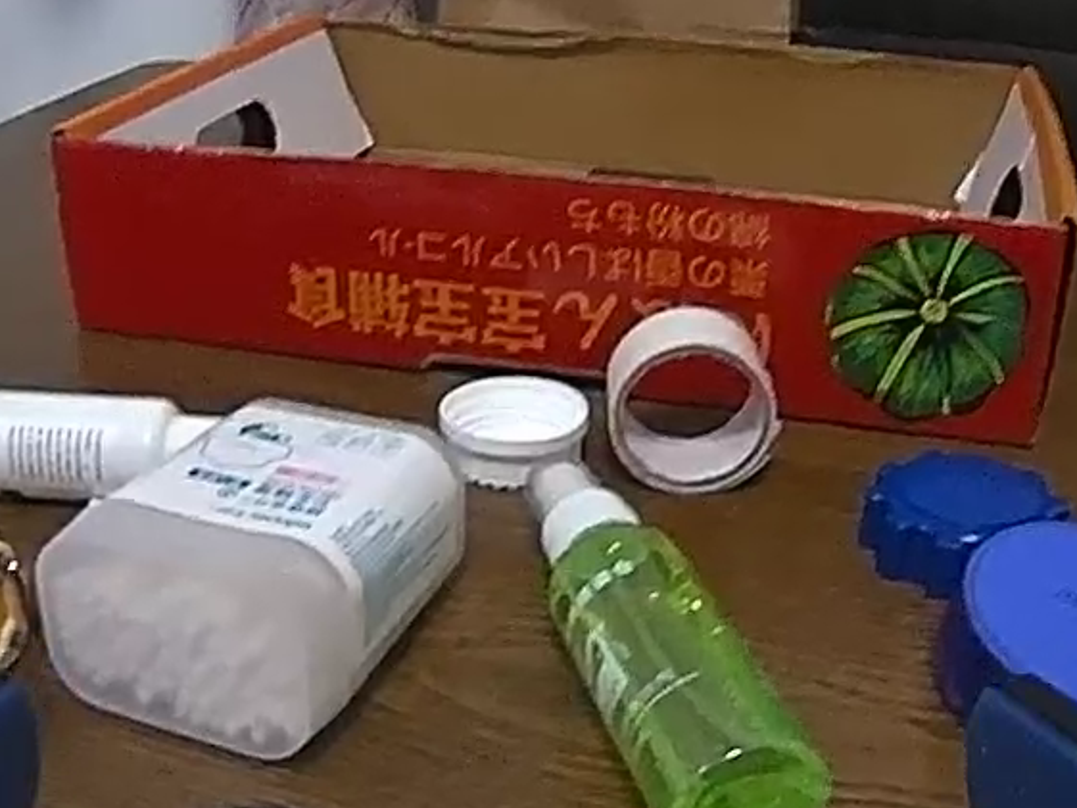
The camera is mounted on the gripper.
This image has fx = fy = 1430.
Which of the white bottle seen at (219,595) or the tape roll would a wiper moving upward from the image's bottom border reach sooner?
Answer: The white bottle.
Would cropping away the left half of the photo leave the white bottle seen at (219,595) in it?
Answer: No.
If you scatter-plot the objects' pixel coordinates on matplotlib's default y-up axes without inverting them, which of the tape roll or the white bottle seen at (219,595) is plotted lower?
Answer: The tape roll.
If the arm is centered on the tape roll and needs to be centered on the white bottle seen at (219,595), does it move right or left in the camera view?
Answer: Left.
